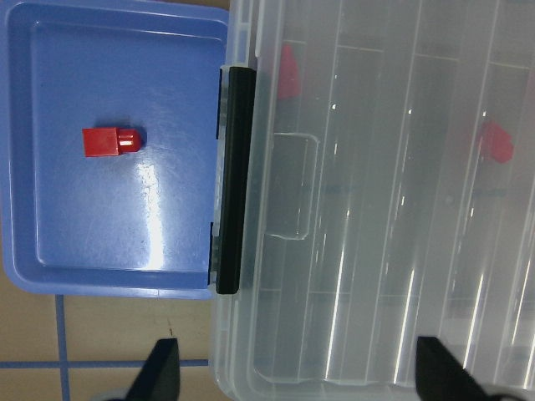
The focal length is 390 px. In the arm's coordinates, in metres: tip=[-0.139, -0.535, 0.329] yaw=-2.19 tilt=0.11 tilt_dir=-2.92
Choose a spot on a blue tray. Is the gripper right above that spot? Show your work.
Blue tray: at (95, 225)
Spot straight below the gripper: (269, 237)
Offset right in the picture: about -0.199 m
Offset up in the picture: about -0.024 m (measured in the arm's xy plane; from this camera angle, the point appears above the landing spot)
Picture right, in the arm's axes = (cos(yaw), sin(yaw)) = (cos(-2.19), sin(-2.19)) = (-0.580, -0.814)
Picture up, in the arm's axes = (-sin(yaw), cos(yaw)) = (0.814, -0.580)
Move = offset right * picture right + offset up * picture up = -0.199 * (-0.580, -0.814) + (-0.024) * (0.814, -0.580) = (0.096, 0.176) m
Target = tip + move = (-0.139, -0.535) + (0.096, 0.176) = (-0.043, -0.359) m
Length of the move = sqrt(0.096^2 + 0.176^2) = 0.200 m
Lined up (within 0.02 m)? 0.200 >= 0.02, so no
